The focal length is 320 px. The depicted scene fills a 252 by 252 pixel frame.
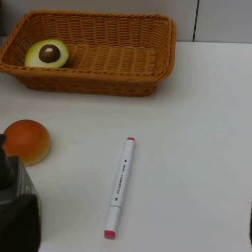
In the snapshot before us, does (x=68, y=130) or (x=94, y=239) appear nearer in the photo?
(x=94, y=239)

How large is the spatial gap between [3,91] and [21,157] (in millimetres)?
190

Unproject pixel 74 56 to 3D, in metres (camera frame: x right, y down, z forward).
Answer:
(-0.104, -0.139, 0.642)

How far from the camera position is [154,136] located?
494mm

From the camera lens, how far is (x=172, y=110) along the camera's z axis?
53.2 centimetres

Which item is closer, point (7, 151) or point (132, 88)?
point (7, 151)

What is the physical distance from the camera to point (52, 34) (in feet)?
2.175

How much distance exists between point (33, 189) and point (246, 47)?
497 mm

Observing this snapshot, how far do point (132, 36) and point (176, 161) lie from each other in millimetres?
302

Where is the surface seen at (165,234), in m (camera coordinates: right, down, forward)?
(0.048, 0.133, 0.387)

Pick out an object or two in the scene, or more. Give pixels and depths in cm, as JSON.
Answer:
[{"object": "marker", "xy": [121, 186], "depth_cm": 42.2}]

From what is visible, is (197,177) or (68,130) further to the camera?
(68,130)

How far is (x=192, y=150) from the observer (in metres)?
0.473

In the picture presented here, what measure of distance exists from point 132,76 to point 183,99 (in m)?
0.109

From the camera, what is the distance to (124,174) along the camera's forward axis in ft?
1.431

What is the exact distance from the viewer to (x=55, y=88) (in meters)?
0.560

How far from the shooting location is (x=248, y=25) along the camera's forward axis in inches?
24.52

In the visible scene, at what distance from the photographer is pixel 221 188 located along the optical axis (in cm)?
42.7
